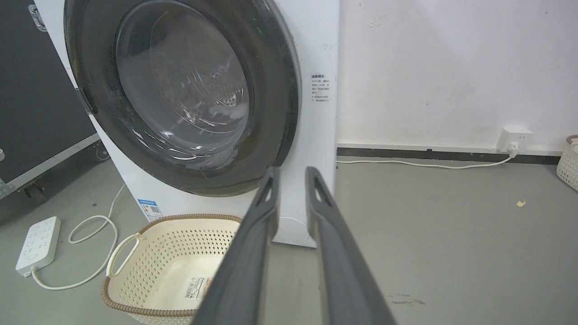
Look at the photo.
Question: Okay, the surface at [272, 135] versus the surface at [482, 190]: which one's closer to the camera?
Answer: The surface at [272, 135], it seems.

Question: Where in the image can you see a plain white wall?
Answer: [429, 67]

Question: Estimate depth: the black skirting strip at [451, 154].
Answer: Close to 92 cm.

